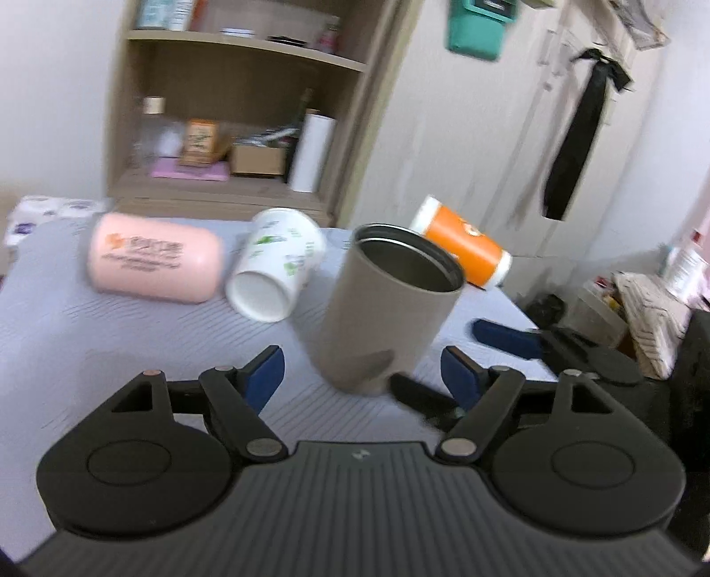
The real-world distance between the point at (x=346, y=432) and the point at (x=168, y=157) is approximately 74.1 cm.
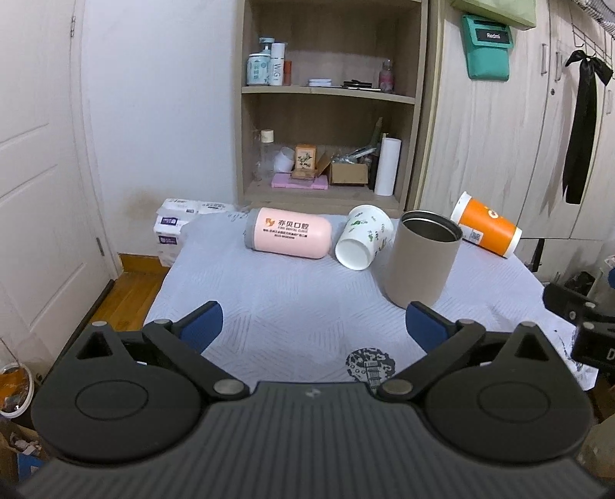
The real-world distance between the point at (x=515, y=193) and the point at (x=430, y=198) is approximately 30.7 cm.
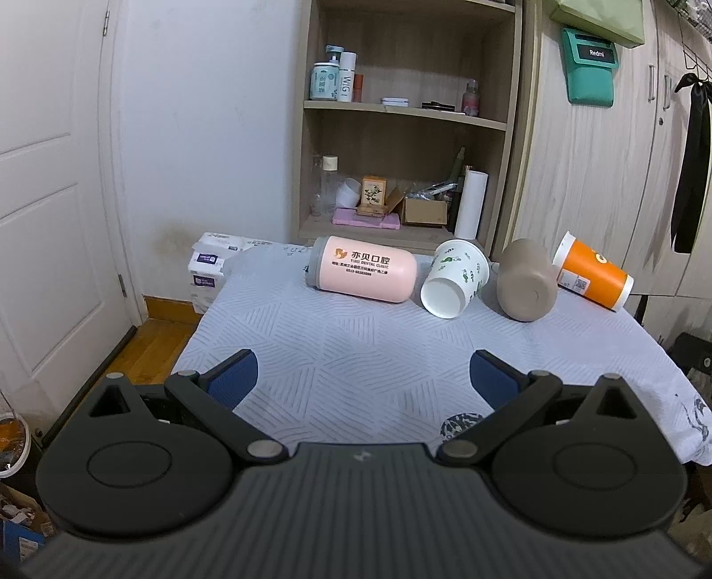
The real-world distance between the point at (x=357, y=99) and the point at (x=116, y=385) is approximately 79.5 cm.
